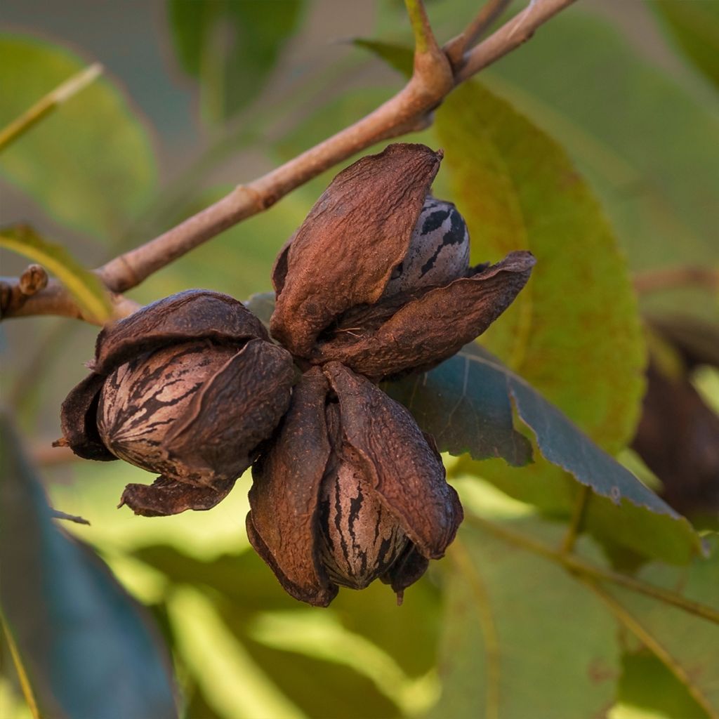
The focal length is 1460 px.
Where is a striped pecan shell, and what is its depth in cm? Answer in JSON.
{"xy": [348, 491], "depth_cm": 27.9}
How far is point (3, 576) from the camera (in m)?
0.263
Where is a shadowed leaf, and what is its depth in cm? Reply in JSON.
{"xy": [556, 448], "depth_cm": 31.9}
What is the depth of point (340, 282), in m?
0.291
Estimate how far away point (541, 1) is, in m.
0.328
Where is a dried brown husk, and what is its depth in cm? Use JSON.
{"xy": [363, 269], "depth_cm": 29.0}
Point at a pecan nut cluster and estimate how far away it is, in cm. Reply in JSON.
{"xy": [332, 363], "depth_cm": 29.6}
